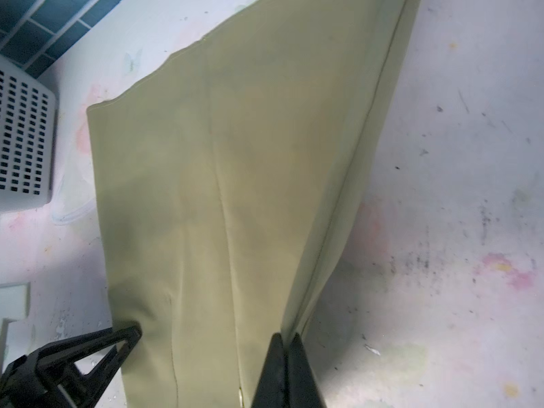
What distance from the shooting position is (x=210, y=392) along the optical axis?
0.710ft

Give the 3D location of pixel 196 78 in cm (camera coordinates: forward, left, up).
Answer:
(28.7, 9.0, 14.1)

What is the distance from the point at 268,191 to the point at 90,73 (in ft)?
1.322

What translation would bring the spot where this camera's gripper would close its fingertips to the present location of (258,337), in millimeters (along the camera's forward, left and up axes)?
(111, 15, -59)

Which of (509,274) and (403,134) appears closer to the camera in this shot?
(509,274)

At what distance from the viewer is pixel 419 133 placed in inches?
6.94

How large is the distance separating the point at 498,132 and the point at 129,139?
1.282 feet

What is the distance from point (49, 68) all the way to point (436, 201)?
0.674 meters

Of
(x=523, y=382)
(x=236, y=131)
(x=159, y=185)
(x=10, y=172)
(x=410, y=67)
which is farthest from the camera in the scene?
(x=10, y=172)

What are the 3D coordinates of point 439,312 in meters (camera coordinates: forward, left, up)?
(0.156, -0.120, -0.072)

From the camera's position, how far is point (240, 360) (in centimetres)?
20.7

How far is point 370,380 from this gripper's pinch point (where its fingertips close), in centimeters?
12.9

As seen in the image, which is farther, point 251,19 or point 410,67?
point 251,19

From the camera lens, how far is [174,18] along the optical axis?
32.5cm

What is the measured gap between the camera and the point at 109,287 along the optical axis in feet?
0.999

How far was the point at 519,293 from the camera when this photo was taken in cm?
13.8

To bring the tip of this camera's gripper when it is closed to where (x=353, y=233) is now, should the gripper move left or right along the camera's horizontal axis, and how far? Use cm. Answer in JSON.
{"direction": "right", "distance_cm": 6.4}

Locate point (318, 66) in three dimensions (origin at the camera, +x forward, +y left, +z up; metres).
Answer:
(0.213, -0.043, 0.117)

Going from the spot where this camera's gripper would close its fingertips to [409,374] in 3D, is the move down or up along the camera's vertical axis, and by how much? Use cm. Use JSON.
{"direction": "down", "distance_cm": 6.3}

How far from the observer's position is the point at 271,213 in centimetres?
21.3

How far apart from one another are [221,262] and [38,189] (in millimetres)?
382

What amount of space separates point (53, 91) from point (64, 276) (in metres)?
0.324

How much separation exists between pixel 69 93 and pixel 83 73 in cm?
4.5

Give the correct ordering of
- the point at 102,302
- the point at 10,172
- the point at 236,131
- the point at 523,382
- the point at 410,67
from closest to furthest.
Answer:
the point at 523,382, the point at 410,67, the point at 236,131, the point at 102,302, the point at 10,172

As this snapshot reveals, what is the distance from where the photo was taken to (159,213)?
0.910ft

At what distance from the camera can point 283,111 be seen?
22.2 centimetres

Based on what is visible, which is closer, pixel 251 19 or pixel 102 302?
pixel 251 19
